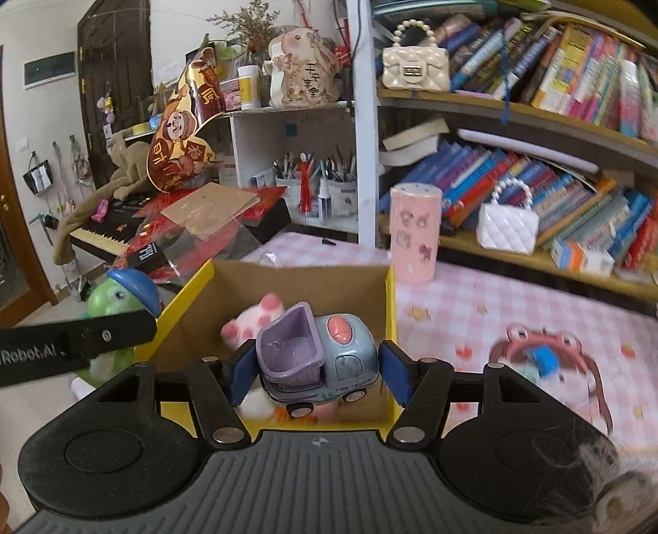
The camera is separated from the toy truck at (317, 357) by eleven centimetres.
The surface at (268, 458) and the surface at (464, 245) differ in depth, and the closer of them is the surface at (268, 458).
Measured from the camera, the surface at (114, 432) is five centimetres away.
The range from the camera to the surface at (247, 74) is sixty-seven centimetres.
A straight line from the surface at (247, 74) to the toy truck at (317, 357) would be eighty-one centimetres long.
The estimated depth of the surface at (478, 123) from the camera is fifty-two centimetres.
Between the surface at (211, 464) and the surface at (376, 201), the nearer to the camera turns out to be the surface at (211, 464).
